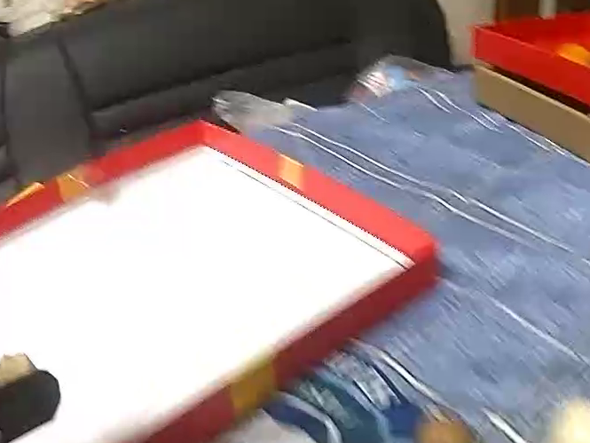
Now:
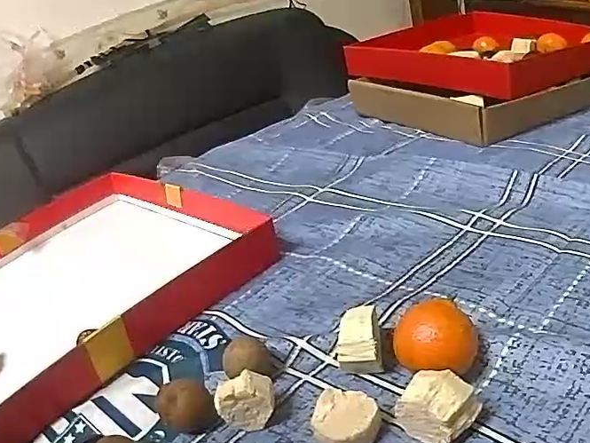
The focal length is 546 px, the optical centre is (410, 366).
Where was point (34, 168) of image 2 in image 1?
[78, 78]
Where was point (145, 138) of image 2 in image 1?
[205, 64]
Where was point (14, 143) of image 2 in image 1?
[59, 49]
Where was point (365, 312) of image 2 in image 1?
[589, 414]
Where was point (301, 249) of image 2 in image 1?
[458, 278]
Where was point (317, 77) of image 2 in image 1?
[397, 32]
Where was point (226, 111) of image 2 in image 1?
[291, 50]
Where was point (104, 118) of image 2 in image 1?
[160, 38]
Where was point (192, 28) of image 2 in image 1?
out of view
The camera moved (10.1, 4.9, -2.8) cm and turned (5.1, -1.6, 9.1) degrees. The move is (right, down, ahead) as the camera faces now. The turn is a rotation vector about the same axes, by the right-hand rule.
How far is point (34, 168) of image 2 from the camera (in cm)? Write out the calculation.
In image 1: (78, 78)
Lens distortion: too large to triangulate
Depth ≈ 95.8 cm
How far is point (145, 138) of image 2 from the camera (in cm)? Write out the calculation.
In image 1: (205, 64)
Lens distortion: too large to triangulate
Depth ≈ 108.1 cm
